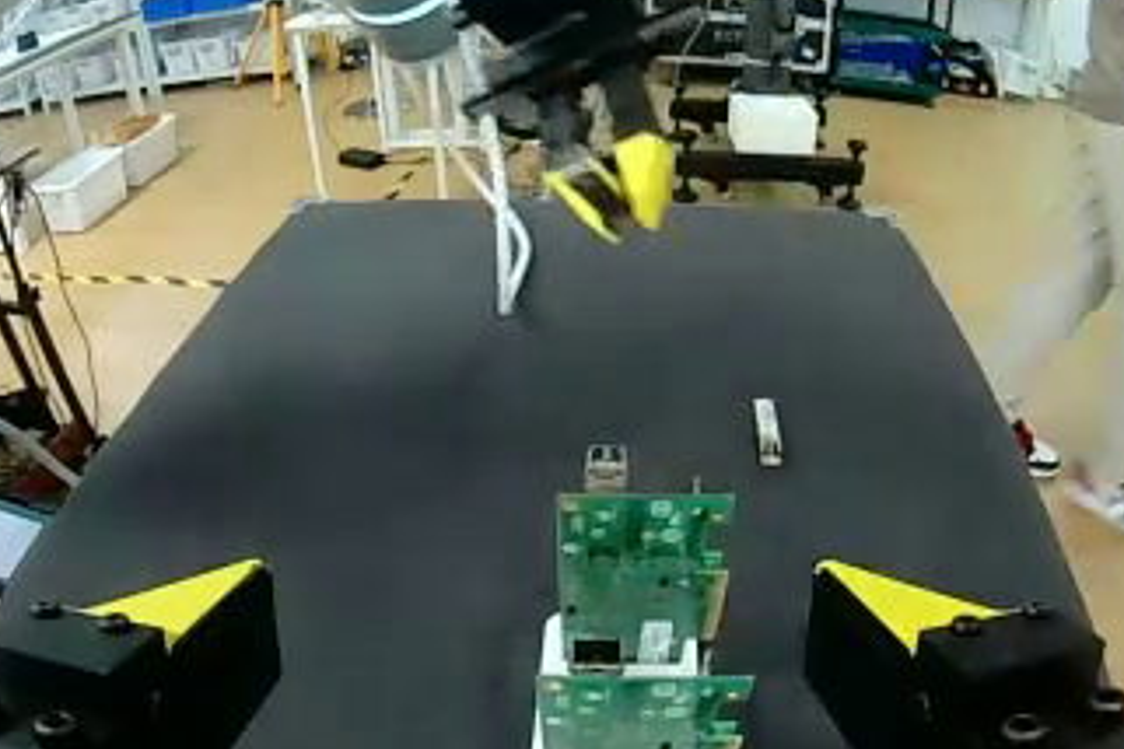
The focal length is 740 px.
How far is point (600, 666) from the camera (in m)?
0.200
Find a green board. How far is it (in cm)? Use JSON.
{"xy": [628, 740], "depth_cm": 21.9}
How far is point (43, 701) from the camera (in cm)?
5.4
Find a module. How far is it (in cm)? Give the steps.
Pixel: (642, 558)
Endpoints: (558, 581), (726, 581)
Size in the image = 726 - 558 = 168 px
Real size ~ 6.8 cm
Depth = focal length * real size / size in the image = 740 * 6.8 / 168 = 30.0 cm
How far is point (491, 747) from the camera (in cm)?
31.2
